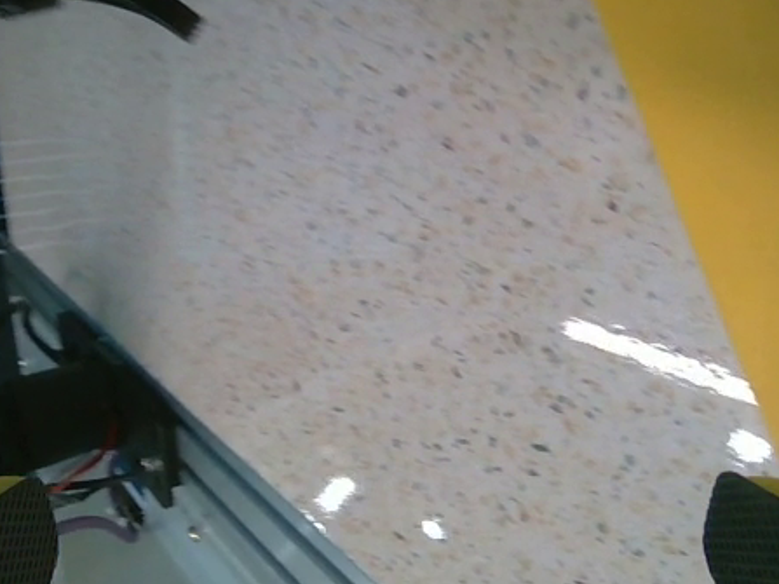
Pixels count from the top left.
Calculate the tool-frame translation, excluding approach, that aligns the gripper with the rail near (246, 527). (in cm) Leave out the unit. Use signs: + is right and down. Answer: [-6.7, 21.3]
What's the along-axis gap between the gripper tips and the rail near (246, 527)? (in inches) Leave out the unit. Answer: 7.4
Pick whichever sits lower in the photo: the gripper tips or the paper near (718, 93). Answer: the gripper tips
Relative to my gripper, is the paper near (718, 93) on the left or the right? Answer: right
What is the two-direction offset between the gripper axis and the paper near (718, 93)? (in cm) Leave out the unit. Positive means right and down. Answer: [6.8, -4.2]
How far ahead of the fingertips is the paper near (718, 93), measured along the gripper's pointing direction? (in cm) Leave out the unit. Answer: 6.8
